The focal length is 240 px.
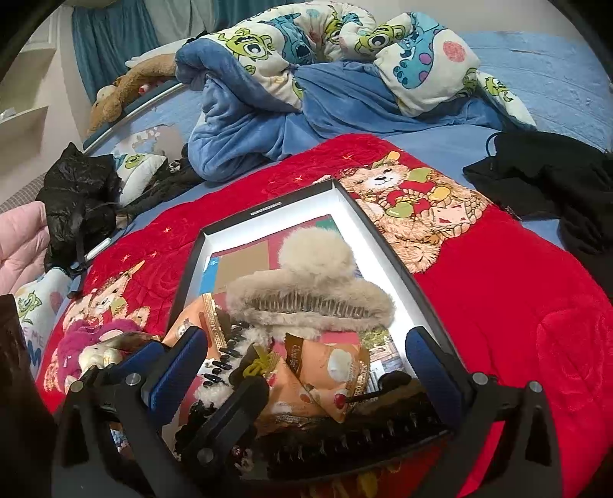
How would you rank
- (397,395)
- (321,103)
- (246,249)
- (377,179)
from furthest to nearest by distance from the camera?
(321,103)
(377,179)
(246,249)
(397,395)

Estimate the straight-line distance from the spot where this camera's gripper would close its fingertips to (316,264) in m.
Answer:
0.04

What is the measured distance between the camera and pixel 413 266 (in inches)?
8.15

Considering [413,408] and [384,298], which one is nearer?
[413,408]

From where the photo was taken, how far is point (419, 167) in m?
0.34

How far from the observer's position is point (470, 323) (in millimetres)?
144

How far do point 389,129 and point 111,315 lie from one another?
82.8 cm

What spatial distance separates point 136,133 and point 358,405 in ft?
4.67

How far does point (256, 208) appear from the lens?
1.074 ft

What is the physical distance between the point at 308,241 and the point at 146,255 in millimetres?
449

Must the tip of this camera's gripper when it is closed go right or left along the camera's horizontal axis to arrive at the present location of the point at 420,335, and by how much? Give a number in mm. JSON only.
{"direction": "right", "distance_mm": 51}

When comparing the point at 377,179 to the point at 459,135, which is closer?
the point at 377,179

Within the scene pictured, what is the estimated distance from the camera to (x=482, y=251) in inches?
7.27

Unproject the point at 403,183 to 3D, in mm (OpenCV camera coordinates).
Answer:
(151, -117, 327)

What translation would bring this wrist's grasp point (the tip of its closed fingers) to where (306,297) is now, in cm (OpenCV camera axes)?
(-0.1, -1.0, 3.2)

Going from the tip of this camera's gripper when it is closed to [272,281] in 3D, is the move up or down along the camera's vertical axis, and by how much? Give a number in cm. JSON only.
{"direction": "up", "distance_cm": 2.2}

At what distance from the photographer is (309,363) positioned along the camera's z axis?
0.12m

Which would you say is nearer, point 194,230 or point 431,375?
point 431,375

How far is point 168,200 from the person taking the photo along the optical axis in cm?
77.8

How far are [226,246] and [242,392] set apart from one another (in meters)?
0.26

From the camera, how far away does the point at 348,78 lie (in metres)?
0.58

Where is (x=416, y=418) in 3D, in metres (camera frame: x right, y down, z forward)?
(0.053, 0.076, 0.084)

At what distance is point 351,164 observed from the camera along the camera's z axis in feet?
1.45

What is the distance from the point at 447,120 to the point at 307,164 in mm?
502

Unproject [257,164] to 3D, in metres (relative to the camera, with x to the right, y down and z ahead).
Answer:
(-0.150, -0.295, 0.680)

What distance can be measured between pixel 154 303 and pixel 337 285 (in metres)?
0.29

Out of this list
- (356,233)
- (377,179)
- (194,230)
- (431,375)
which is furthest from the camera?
(194,230)
